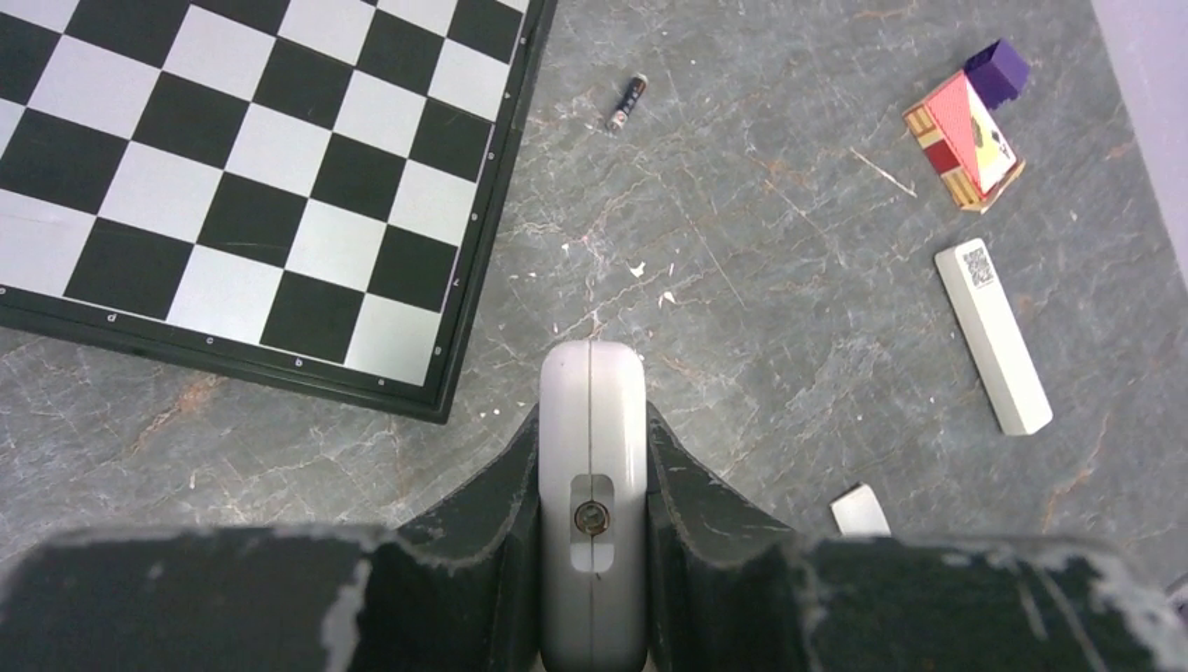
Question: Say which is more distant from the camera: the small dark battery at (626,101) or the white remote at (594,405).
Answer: the small dark battery

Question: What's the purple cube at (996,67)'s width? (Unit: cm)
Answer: approx. 4.5 cm

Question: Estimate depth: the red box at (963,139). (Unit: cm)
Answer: approx. 46.9 cm

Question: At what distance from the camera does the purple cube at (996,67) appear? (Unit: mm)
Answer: approx. 485 mm

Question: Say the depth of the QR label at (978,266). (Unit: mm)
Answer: approx. 449 mm

